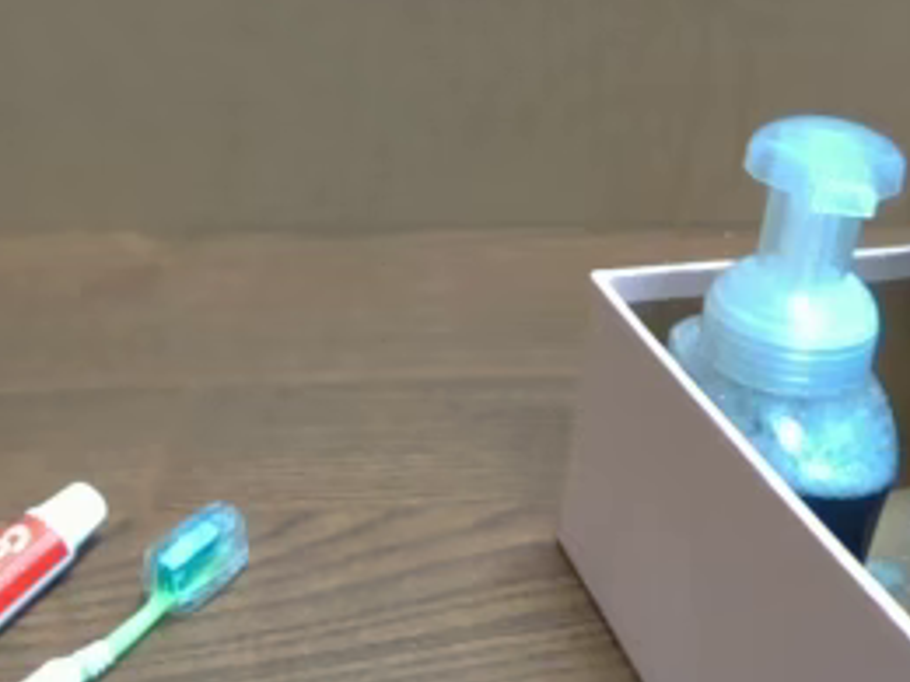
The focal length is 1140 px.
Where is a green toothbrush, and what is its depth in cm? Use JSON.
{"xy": [194, 557], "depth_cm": 35.1}
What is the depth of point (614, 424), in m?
0.335
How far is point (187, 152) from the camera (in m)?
0.591
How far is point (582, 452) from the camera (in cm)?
36.4
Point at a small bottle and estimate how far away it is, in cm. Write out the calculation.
Position in the image: (778, 344)
Opposite edges: (670, 333), (876, 338)
Apparent span = √((876 − 670)² + (338 − 333)²) = 206 px
Actual span ≈ 5.3 cm
Depth = focal length × actual span ÷ apparent span = 1140 × 5.3 ÷ 206 = 29.3 cm
